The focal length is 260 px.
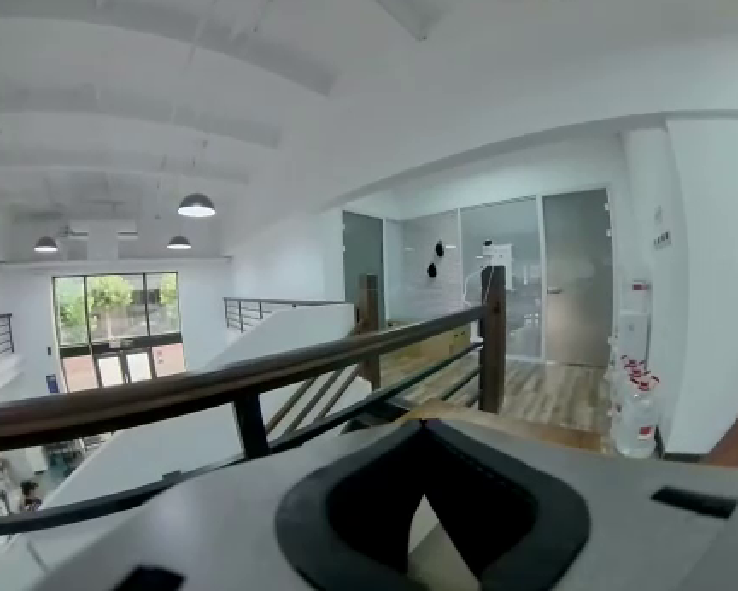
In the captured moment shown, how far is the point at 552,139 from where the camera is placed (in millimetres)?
1380

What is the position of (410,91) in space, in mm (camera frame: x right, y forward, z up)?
(331, 2118, 1993)

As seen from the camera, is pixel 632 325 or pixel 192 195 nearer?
pixel 632 325

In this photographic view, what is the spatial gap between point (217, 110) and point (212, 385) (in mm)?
4423

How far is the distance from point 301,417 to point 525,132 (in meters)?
2.967

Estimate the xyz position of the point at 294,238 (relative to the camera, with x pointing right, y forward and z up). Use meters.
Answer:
(-1.264, 4.345, 0.956)

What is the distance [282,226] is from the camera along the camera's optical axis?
15.179 feet

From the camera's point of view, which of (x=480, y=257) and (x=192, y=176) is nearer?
(x=480, y=257)

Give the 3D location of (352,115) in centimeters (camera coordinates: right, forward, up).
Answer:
(-26.1, 275.1, 213.2)

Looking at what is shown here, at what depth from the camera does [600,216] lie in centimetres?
249.8

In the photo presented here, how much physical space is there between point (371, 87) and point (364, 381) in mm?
3351

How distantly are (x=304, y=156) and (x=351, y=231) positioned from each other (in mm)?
1354

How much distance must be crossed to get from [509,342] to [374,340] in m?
3.546

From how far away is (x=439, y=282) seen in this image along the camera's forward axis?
4.428m

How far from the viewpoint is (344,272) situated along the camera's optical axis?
13.434 feet

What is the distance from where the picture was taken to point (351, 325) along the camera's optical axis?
9.343 ft

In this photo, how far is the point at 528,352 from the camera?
338.0cm

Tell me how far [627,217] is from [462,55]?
2791 mm

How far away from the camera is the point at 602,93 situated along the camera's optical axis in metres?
0.989

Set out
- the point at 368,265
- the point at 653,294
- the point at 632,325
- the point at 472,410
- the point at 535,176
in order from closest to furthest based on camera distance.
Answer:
the point at 472,410, the point at 653,294, the point at 632,325, the point at 535,176, the point at 368,265

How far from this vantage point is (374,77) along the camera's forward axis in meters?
2.451

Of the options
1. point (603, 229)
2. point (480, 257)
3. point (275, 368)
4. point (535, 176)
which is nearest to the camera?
point (275, 368)

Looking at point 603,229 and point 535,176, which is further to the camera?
point 535,176
